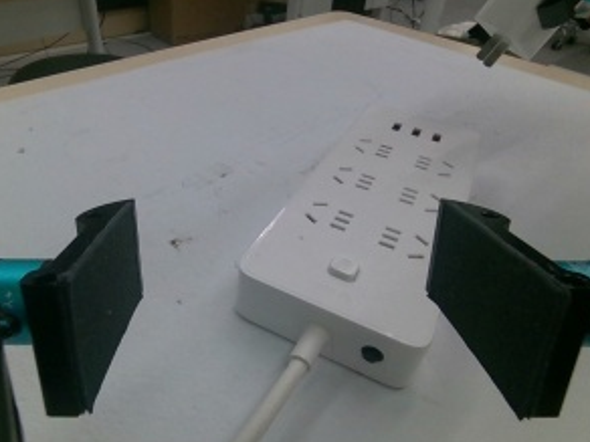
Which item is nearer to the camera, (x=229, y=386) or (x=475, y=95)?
(x=229, y=386)

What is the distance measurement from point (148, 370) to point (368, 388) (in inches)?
3.72

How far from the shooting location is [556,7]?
0.253m

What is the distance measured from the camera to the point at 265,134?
35.9 cm

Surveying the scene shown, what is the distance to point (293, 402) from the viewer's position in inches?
7.10

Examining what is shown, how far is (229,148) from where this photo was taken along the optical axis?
33.5cm

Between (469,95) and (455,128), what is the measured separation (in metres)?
0.165

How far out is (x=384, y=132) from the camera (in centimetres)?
31.8

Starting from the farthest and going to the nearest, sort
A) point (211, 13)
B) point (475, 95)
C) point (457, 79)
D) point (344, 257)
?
point (211, 13)
point (457, 79)
point (475, 95)
point (344, 257)

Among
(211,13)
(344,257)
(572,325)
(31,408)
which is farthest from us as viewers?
(211,13)

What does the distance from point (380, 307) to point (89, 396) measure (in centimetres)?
13.5

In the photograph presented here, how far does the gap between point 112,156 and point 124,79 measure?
148mm

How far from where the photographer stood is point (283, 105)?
407mm

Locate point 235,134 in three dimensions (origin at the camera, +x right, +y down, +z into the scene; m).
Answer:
(-0.049, -0.071, 0.353)

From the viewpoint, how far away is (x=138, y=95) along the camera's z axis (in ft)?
1.283

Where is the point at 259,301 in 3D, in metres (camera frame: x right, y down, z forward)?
(-0.016, 0.036, 0.197)

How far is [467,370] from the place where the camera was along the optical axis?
0.674 feet

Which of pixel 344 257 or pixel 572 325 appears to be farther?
pixel 344 257

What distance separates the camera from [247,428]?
156 millimetres

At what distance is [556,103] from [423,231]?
1.132 feet

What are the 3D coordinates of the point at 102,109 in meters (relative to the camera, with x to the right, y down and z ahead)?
(-0.167, -0.096, 0.363)

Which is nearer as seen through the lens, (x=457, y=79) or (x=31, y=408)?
(x=31, y=408)

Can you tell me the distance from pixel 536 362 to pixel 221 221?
20.8 cm
